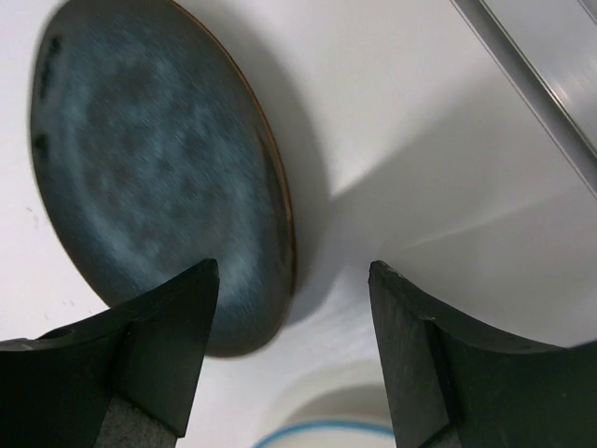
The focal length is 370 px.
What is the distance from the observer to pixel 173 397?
10.0cm

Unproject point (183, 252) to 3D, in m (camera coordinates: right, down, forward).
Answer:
(-0.064, 0.016, 0.190)

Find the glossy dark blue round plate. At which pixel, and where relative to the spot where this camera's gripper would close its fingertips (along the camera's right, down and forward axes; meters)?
(159,178), offset (-0.070, -0.041, 0.038)

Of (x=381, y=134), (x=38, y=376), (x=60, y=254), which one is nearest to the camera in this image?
(x=38, y=376)

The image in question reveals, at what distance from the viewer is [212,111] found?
0.16 metres

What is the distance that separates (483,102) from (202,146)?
0.12m

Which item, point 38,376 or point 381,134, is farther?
point 381,134

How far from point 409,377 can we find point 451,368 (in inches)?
1.17

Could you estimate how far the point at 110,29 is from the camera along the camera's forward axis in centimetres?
17.8

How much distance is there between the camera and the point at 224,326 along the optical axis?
17.9 centimetres

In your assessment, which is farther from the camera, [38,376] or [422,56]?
[422,56]

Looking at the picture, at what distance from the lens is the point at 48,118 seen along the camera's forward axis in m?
0.21

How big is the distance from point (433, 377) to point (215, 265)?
3.81 inches

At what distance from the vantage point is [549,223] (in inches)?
4.65

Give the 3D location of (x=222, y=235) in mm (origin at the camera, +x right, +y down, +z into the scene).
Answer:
(-40, 7, 174)

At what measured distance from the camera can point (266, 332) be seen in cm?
16.1

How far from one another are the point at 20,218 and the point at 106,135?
5.80 inches

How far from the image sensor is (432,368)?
7.3 centimetres
